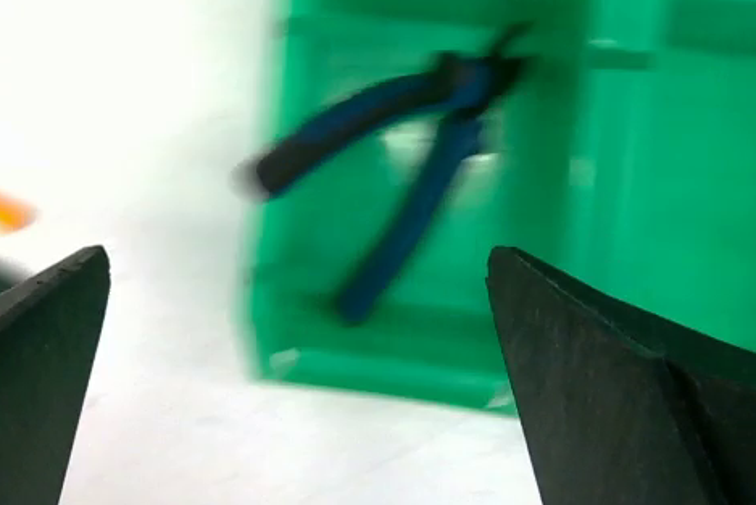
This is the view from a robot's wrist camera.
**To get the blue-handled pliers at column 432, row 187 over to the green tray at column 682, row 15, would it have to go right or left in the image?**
Right

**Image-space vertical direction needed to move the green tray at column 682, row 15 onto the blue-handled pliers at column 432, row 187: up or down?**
Down

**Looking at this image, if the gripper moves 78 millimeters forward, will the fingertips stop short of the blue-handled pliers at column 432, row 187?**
Yes

